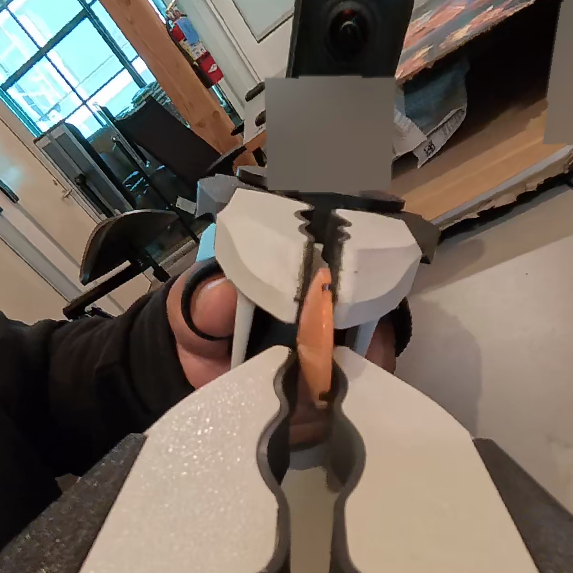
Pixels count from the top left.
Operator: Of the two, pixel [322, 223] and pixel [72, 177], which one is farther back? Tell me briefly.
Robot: Pixel [72, 177] is further away.
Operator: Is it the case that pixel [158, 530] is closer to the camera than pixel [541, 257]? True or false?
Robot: true
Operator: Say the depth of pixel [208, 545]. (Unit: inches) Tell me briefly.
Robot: Somewhere near 3 inches.
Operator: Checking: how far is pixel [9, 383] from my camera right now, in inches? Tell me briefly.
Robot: 13 inches from the camera.
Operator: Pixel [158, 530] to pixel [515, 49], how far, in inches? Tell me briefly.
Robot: Approximately 23 inches.
